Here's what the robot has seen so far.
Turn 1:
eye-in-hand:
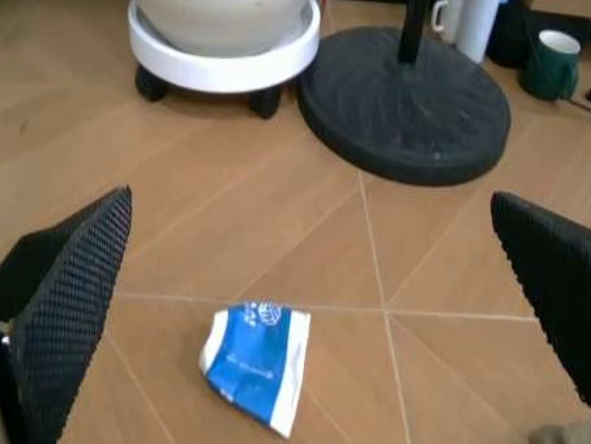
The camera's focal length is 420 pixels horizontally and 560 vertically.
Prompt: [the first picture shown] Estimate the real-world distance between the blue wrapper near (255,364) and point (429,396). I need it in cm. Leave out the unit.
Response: 20.9

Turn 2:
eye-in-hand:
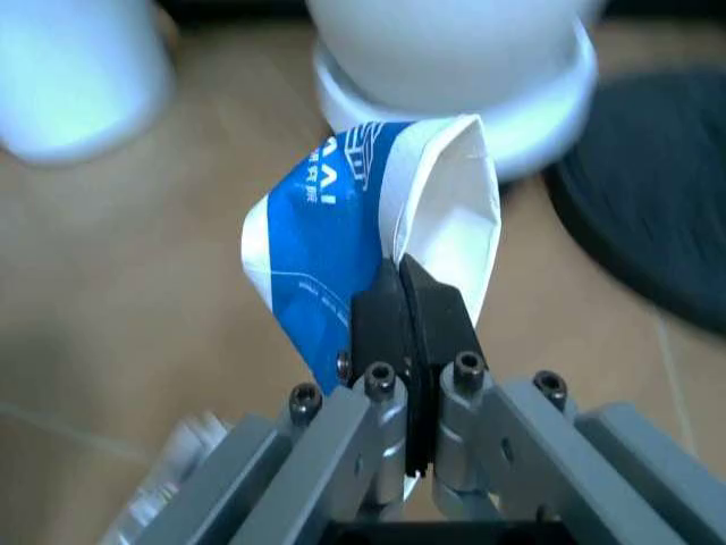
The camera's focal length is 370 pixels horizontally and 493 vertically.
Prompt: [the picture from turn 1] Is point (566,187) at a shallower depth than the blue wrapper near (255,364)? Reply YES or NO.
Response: NO

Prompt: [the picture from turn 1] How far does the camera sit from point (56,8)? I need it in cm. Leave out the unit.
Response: 101.6

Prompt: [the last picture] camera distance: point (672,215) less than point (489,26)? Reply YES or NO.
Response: NO

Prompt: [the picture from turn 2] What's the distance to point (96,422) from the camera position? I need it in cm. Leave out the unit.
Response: 40.0

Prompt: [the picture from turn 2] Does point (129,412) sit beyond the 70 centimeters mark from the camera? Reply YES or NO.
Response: NO

